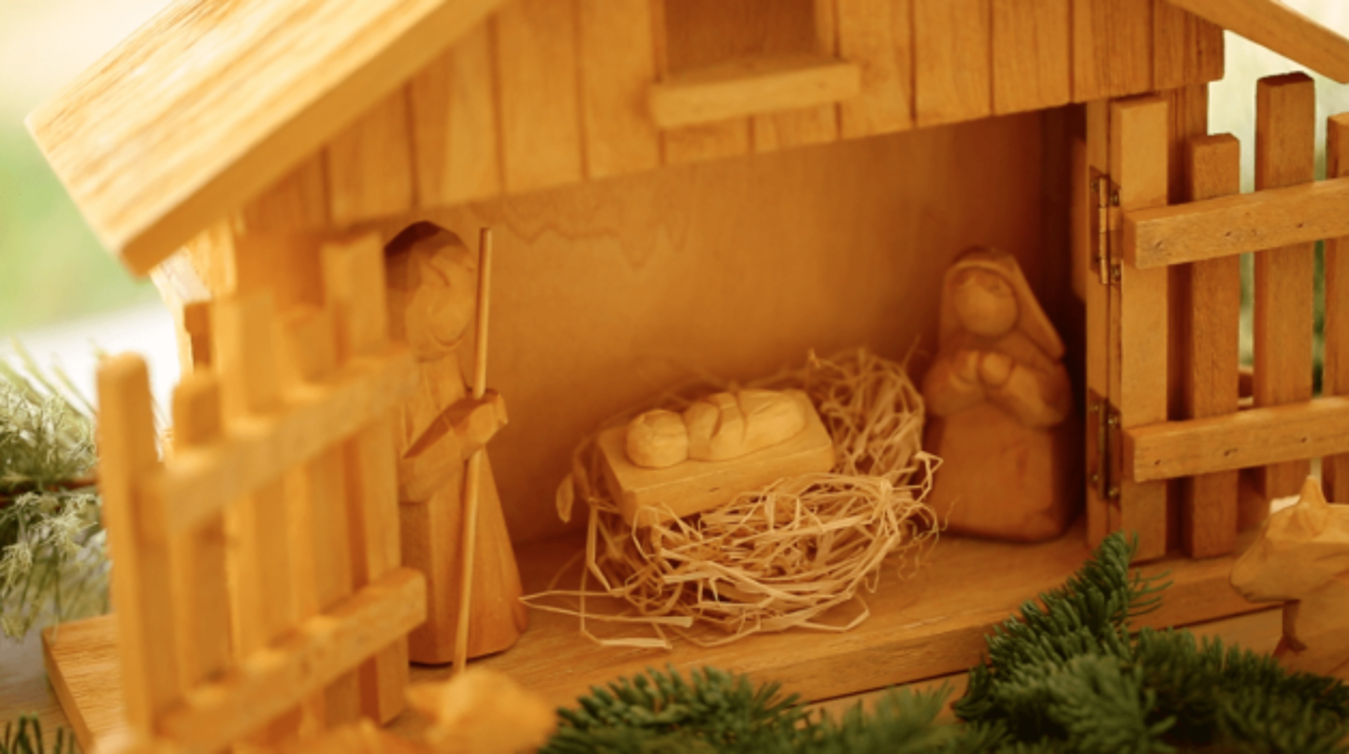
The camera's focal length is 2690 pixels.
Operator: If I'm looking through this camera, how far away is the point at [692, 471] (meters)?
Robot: 0.777 meters.
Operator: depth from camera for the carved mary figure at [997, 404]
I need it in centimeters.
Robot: The carved mary figure at [997, 404] sits about 82.2 centimeters away.
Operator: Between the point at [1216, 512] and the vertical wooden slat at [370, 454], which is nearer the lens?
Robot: The vertical wooden slat at [370, 454] is closer.
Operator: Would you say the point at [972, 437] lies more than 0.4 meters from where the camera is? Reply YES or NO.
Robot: YES.
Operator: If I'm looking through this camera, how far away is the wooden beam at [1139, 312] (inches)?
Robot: About 30.5 inches from the camera.
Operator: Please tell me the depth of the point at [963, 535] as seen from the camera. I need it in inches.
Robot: That's 32.5 inches.
